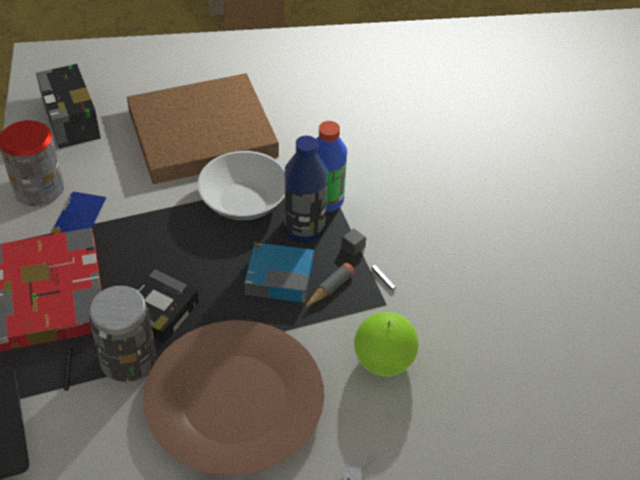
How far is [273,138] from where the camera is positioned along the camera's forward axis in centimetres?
148.3

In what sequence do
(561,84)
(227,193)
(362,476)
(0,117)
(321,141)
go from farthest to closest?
(0,117), (561,84), (227,193), (321,141), (362,476)

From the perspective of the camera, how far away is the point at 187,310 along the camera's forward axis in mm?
1286

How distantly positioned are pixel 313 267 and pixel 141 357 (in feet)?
0.945

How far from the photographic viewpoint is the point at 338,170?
1.368m

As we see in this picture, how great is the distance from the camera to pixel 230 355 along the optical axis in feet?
4.097

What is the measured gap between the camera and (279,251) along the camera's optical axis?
133.8cm

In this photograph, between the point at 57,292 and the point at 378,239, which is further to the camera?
the point at 378,239

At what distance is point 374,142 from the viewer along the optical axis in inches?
60.23

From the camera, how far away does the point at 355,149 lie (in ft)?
4.981

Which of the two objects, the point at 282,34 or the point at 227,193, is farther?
the point at 282,34

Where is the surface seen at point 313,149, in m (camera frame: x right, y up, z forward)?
(-0.009, 0.119, 1.270)

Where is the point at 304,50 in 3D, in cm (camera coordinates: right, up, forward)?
(-2.7, 33.0, 167.9)

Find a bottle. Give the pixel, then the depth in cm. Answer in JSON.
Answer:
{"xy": [305, 192], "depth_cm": 130.6}

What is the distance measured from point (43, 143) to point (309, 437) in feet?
1.841

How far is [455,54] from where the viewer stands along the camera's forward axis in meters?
1.684

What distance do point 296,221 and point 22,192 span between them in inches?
15.82

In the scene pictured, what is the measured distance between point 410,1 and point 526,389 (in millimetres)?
2343
